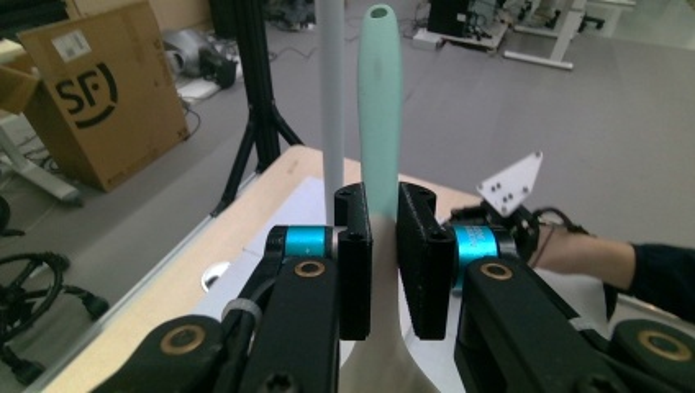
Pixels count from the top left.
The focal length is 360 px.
What's the distance from my viewpoint to the surface at (x=225, y=249) (centimeters)? Number only. 54.3
How far is the surface at (x=151, y=131) from where the picture was taken (centimeters)? Number only. 162.6
I'd like the distance from the camera to the surface at (x=584, y=351). Measure in centimeters. Number only. 5.2
Which one is more distant from the lens: the surface at (x=56, y=59) or the surface at (x=646, y=331)? surface at (x=56, y=59)
